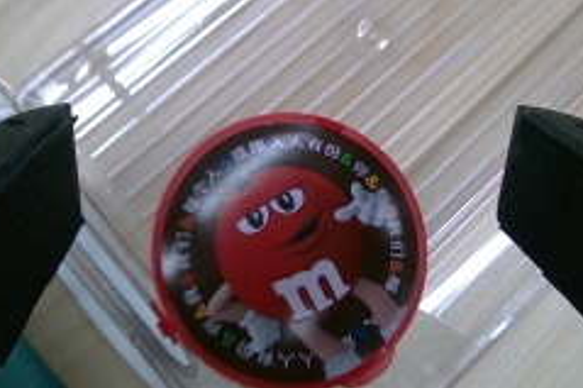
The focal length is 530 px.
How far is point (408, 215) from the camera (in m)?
0.124
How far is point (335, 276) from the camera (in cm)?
12.0
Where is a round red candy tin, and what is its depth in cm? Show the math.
Location: (291, 233)
Edges: (154, 252), (425, 252)
Apparent span = 425 - 154 = 271 px
True span ≈ 6.2 cm
Depth = focal length * true span / apparent span = 530 * 6.2 / 271 = 12.1 cm
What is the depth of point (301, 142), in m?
0.127
